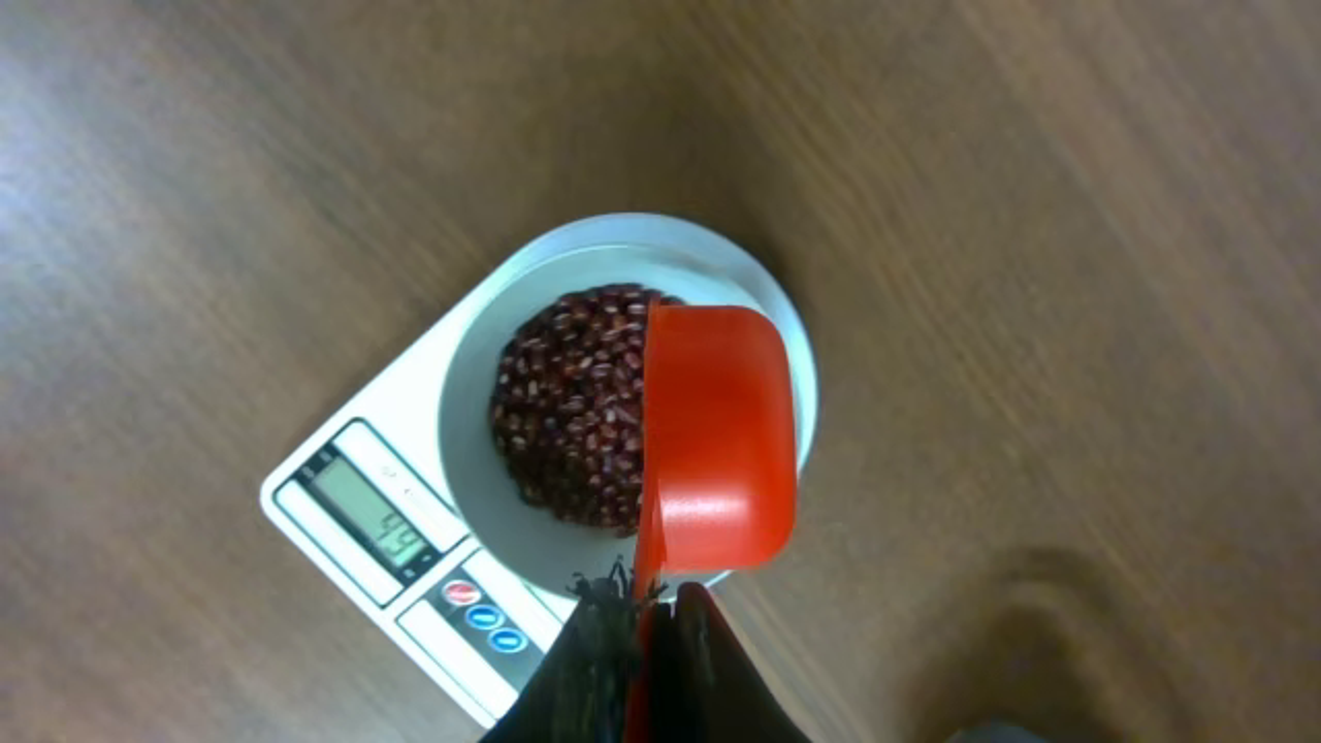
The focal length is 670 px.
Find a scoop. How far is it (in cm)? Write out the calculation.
Location: (717, 393)
Endpoints: (713, 570), (726, 308)
Span in the image = sqrt((726 - 713)^2 + (570 - 308)^2) = 262 px
True span ≈ 5.0 cm
Depth = focal length * true span / span in the image = 670 * 5.0 / 262 = 12.8 cm
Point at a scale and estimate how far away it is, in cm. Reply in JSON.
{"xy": [356, 494], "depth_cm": 27.6}
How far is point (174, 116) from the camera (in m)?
0.27
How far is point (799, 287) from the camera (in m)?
0.30
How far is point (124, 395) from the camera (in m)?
0.28
